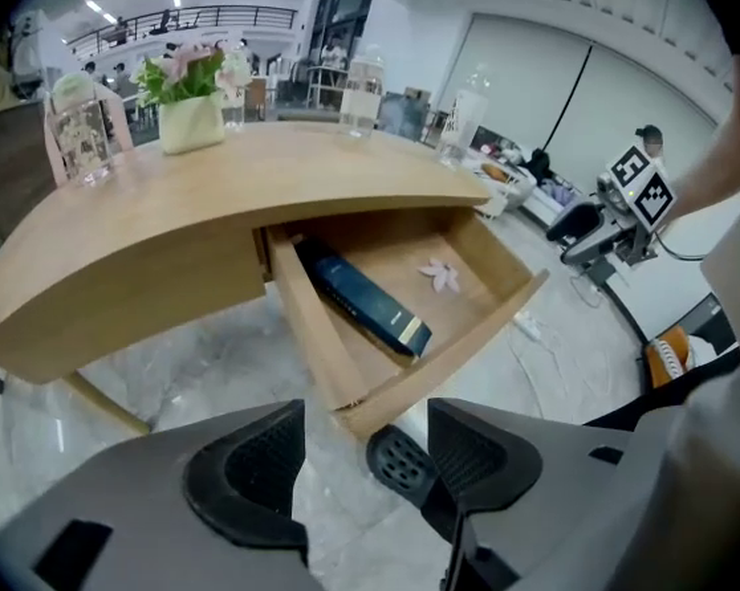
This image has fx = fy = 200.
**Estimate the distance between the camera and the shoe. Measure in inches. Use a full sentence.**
From where the picture was taken, the shoe is about 13.0 inches away.

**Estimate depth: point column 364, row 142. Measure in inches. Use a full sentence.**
The z-distance from the camera to point column 364, row 142 is 13.5 inches.

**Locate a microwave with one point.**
This image doesn't seem to have a microwave in it.

